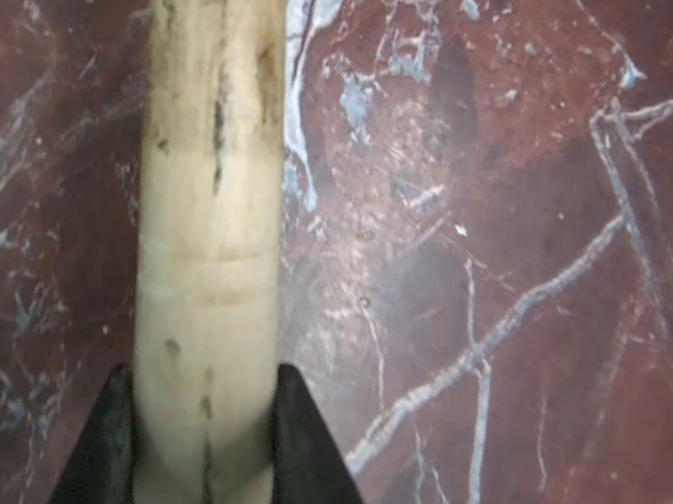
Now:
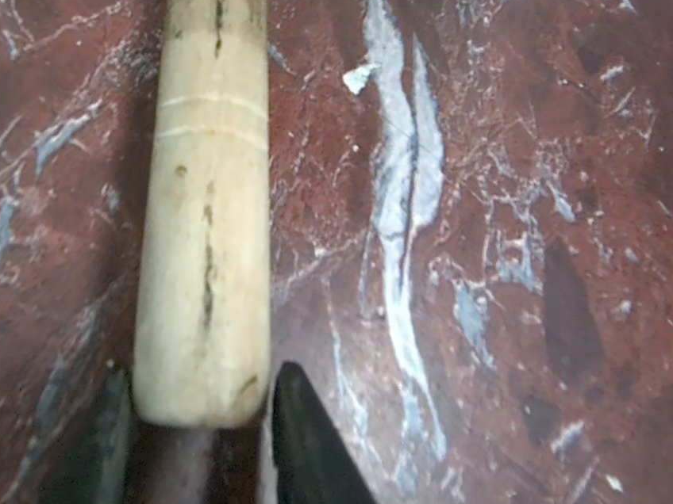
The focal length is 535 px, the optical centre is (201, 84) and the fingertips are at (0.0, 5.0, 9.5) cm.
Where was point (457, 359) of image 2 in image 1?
[337, 138]
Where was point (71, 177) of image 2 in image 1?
out of view
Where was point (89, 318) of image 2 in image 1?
[20, 107]
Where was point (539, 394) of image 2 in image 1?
[407, 165]
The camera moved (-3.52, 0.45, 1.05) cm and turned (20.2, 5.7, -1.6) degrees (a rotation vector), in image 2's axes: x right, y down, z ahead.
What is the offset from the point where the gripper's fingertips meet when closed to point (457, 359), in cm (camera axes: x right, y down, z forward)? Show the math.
In image 1: (337, 138)
Lens distortion: small
Without the rotation = (337, 138) rotated by (-20.2, -5.7, 1.6) degrees = (288, 345)
Parallax in x = 288 - 457 = -169 px
Pixels from centre = 288 - 201 = 87 px
Depth = (focal length * move right - pixels from centre * move ahead) / parallax = (535 * (-3.52) - 87 * 1.05) / (-169) = (-1883.2 - 91.35) / (-169) = -1974.55 / (-169) = 11.7 cm
Right of the camera ~ 5.6 cm
Down from the camera ~ 5.7 cm
From the fingertips = (right, down, depth) - fingertips = (5.6, 5.7, 11.7) - (0.0, 5.0, 9.5) = (5.6, 0.7, 2.2) cm
If I closed now, would that point be between the fingertips? no
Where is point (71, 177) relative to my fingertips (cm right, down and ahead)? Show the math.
In image 1: out of view, so can't triangulate
Depth by eye ~ 11.4 cm
Right of the camera = (x - centre x) * depth / focal length = (71 - 201) * 11.4 / 535 = -2.8 cm
Down from the camera = (y - centre y) * depth / focal length = (177 - 84) * 11.4 / 535 = 2.0 cm
From the fingertips = (right, down, depth) - fingertips = (-2.8, 2.0, 11.4) - (0.0, 5.0, 9.5) = (-2.8, -3.0, 1.9) cm
If I closed now, would that point be between the fingertips? no
